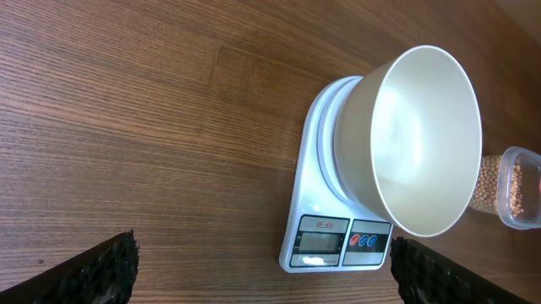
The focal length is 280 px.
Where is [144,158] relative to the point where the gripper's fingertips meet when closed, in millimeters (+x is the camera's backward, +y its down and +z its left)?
(-126, -29, 102)

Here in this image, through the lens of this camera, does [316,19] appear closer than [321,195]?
No

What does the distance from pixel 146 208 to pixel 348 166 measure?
0.562 ft

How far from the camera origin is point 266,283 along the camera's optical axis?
0.906 ft

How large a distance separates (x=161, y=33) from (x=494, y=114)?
59.2cm

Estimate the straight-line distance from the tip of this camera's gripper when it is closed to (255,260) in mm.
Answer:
190

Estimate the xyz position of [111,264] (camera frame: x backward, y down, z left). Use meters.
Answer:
(-0.081, 0.033, 0.047)

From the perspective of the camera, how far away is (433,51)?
9.52 inches

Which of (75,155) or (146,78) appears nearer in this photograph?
(75,155)

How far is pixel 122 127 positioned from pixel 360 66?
275 mm

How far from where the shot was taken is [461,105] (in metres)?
0.278

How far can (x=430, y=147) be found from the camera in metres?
0.311

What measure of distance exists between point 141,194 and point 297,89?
18.2 cm

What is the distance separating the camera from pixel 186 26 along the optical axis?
23.7 centimetres

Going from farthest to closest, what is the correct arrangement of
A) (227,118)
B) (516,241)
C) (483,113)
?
(516,241) > (483,113) > (227,118)

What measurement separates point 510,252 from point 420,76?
52.0 centimetres

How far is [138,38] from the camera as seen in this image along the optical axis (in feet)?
0.717

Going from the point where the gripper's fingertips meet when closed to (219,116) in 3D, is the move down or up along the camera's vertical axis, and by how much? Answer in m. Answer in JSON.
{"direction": "up", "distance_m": 0.067}

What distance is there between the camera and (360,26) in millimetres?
341

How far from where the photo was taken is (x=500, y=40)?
1.728 ft

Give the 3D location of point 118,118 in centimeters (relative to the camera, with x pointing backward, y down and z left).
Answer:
(-21.2, -2.7, 11.8)

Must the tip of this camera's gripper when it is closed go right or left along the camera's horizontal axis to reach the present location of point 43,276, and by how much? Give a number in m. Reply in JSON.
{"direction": "left", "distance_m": 0.052}

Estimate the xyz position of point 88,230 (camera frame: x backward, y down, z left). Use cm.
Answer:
(-20.2, 5.8, 13.6)

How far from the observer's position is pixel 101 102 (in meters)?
0.206

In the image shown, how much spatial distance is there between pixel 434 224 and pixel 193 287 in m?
0.227

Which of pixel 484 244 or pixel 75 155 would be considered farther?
pixel 484 244

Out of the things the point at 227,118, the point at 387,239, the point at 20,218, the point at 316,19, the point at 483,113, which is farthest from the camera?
the point at 483,113
